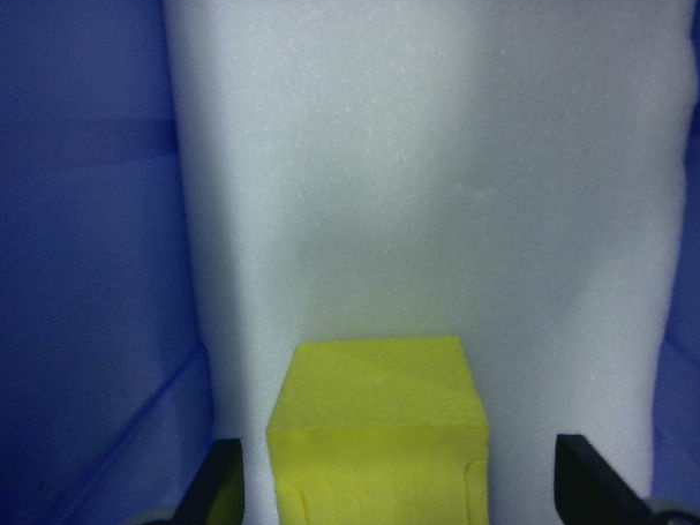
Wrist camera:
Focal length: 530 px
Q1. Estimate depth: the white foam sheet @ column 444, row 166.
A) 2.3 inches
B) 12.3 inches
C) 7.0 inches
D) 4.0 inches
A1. C

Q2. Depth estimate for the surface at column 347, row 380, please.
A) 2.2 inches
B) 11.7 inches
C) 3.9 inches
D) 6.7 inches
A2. D

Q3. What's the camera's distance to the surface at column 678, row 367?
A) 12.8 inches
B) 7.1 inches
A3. B

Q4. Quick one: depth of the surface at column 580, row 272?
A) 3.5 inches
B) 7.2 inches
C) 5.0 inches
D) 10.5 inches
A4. B

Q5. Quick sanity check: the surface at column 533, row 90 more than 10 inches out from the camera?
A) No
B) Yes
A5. A

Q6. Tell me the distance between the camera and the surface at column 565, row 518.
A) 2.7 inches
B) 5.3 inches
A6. B

